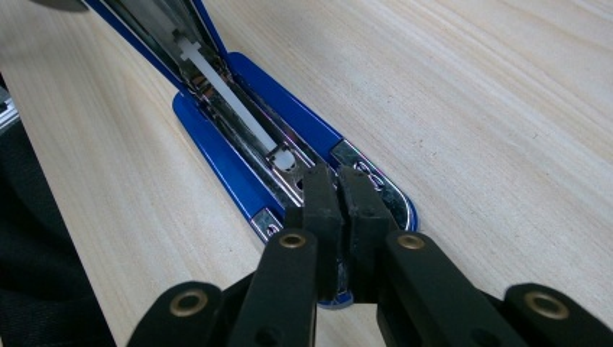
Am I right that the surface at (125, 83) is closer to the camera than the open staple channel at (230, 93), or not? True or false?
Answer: False
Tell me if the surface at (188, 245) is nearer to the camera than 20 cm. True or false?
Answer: True
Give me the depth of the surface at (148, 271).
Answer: 14.6 cm
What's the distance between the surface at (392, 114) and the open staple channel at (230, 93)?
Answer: 7.6 cm
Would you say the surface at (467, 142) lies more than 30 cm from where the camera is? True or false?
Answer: False
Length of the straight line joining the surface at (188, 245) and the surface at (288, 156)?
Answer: 6.3 cm
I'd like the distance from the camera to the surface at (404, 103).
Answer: 15.2 cm
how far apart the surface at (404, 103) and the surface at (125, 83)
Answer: 16.3 cm
